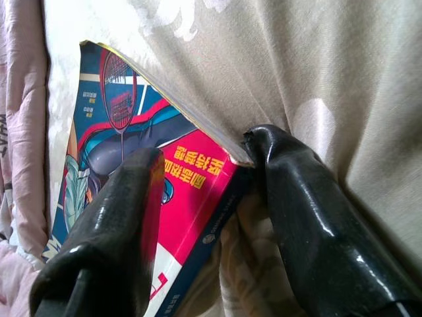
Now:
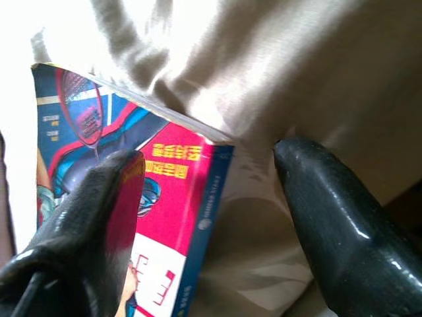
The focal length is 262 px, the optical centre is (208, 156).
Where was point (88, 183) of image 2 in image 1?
on the gripper
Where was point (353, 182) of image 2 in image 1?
on the gripper
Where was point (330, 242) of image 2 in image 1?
on the gripper
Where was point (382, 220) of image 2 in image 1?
on the gripper
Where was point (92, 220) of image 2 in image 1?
on the gripper
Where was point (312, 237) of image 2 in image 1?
on the gripper
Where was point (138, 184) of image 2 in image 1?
on the gripper
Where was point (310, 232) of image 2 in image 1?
on the gripper
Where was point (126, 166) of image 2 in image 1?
on the gripper
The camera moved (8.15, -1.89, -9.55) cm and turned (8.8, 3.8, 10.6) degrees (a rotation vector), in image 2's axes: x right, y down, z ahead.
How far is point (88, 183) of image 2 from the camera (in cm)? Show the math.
In image 1: it moves with the camera, so can't triangulate
Estimated depth ≈ 6.7 cm
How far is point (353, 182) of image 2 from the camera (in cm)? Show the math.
In image 1: it moves with the camera, so can't triangulate
Estimated depth ≈ 6.3 cm
